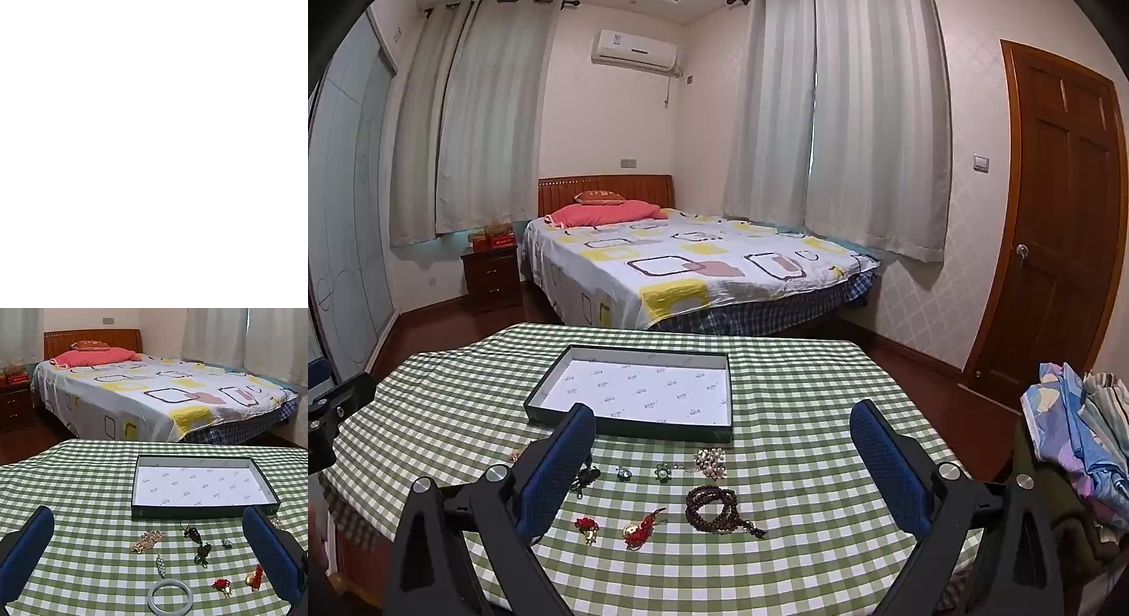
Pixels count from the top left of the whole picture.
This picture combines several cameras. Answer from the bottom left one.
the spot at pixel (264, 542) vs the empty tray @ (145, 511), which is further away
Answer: The empty tray @ (145, 511)
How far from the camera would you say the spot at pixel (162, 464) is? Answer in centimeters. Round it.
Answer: 63 cm
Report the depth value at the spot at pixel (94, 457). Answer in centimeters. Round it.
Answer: 70 cm
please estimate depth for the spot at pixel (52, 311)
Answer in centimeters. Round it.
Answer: 199 cm
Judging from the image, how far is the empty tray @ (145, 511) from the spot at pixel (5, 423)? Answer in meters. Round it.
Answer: 2.09 m
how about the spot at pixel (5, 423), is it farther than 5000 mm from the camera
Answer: No
